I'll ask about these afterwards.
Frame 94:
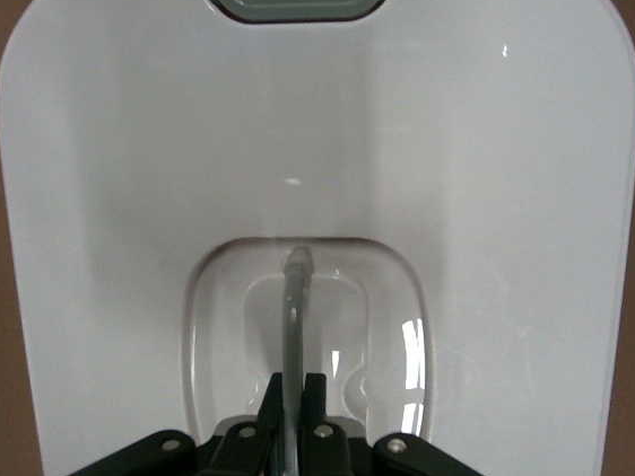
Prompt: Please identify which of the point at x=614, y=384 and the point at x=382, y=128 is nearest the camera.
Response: the point at x=382, y=128

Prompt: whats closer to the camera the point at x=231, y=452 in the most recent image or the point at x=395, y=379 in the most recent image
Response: the point at x=231, y=452 in the most recent image

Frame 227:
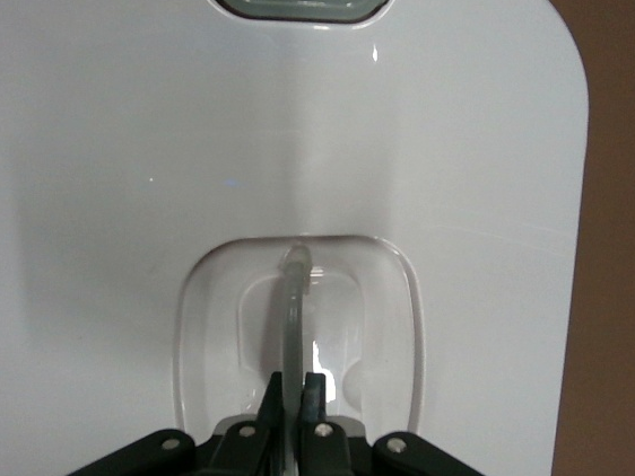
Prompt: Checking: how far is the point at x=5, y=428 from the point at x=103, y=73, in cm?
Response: 17.2 cm

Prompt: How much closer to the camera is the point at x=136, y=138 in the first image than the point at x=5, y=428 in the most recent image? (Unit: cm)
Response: 3.8 cm

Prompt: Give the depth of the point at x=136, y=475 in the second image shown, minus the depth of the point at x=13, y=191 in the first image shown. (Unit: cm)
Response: -9.5 cm

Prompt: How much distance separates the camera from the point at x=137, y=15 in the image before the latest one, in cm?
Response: 17.2 cm

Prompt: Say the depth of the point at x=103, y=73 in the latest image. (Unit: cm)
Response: 18.9 cm

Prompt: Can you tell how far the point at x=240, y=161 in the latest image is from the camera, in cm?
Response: 17.8 cm

